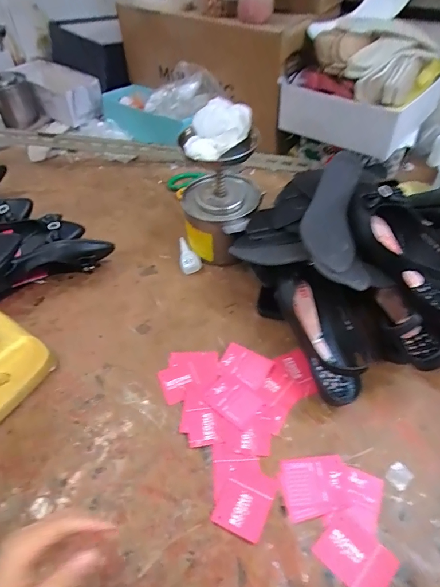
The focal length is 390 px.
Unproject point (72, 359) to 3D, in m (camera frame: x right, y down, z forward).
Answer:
(-0.228, 0.102, 0.601)

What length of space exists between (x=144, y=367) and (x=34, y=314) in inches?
9.29

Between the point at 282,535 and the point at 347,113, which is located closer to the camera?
the point at 282,535

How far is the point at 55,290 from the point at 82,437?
0.29 meters

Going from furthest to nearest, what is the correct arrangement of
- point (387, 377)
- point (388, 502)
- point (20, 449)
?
point (387, 377) → point (20, 449) → point (388, 502)

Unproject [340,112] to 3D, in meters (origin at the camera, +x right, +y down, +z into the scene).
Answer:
(0.249, -0.376, 0.807)

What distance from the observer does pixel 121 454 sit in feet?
1.65

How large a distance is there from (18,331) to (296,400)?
1.300ft

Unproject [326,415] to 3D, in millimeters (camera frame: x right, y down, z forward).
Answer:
(143, 164, 523)

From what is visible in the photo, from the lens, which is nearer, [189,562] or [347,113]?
[189,562]

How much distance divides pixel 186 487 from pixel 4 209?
63.7 cm

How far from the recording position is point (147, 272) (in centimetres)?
73.1

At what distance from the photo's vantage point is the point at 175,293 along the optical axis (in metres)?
0.68

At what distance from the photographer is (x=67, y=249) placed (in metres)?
0.68

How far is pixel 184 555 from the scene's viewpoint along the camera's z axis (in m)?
0.42

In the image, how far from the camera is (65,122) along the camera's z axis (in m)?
1.22

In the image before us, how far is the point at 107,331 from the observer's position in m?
0.64

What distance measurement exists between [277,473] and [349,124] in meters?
0.69

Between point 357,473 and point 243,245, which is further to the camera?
point 243,245

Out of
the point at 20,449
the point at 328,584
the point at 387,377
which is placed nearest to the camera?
the point at 328,584

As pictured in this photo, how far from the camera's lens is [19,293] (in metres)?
0.70

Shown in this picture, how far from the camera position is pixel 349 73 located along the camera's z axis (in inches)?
29.65

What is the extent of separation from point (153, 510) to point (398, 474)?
0.966 feet
